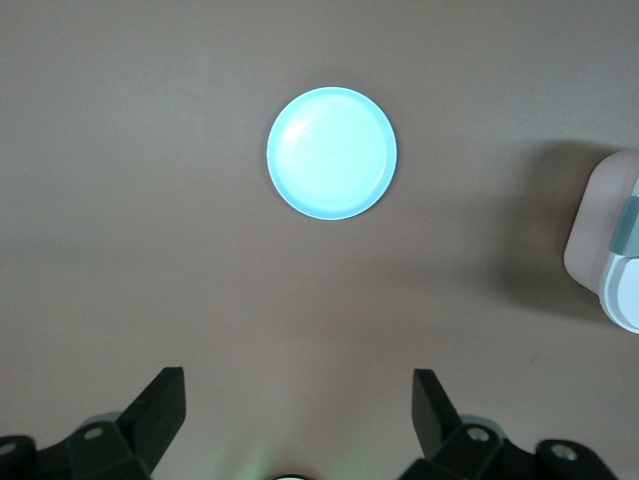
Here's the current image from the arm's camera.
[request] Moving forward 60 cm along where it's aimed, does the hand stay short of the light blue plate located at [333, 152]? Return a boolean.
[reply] false
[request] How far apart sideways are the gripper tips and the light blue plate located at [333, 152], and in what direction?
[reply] right by 2.6 cm
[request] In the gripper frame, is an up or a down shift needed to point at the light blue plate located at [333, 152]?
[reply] up
